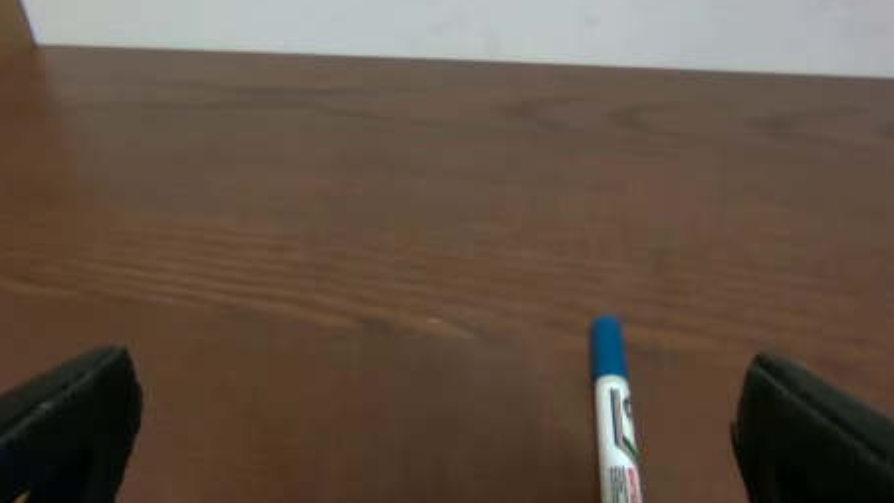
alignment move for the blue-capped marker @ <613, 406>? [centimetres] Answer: right by 7.6 cm, down by 13.7 cm
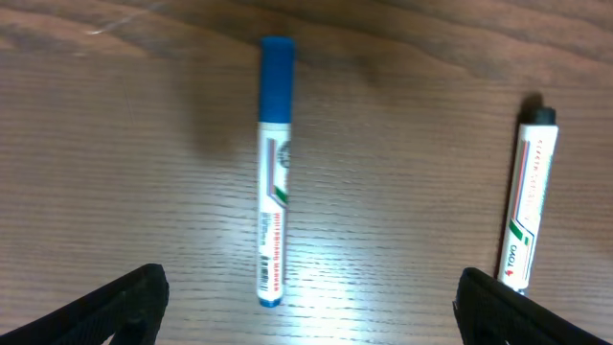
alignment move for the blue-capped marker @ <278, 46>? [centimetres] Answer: left by 1.3 cm, up by 6.2 cm
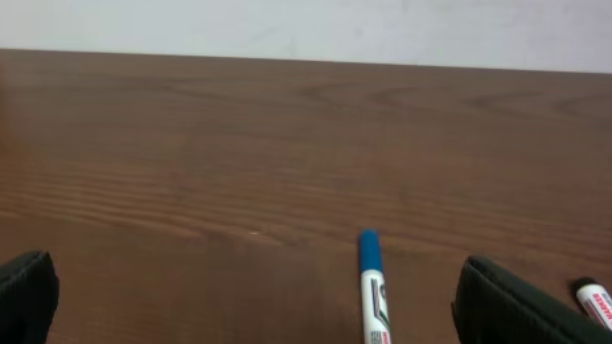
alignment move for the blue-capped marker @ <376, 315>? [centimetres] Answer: right by 7.3 cm, down by 13.8 cm
